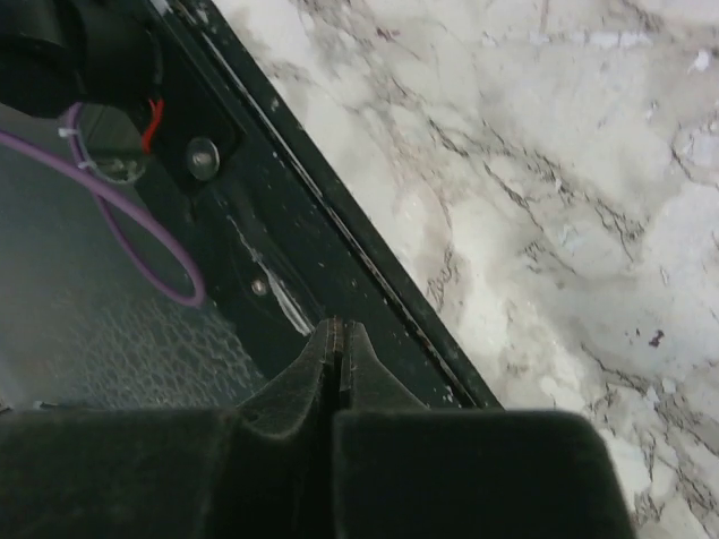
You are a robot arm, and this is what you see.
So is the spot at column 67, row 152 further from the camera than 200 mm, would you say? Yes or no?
Yes
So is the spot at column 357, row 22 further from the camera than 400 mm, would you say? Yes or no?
No
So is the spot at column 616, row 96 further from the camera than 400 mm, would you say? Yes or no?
No
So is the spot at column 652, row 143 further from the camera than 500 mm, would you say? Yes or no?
No
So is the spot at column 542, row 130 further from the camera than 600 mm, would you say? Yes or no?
No
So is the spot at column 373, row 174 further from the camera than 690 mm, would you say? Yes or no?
No
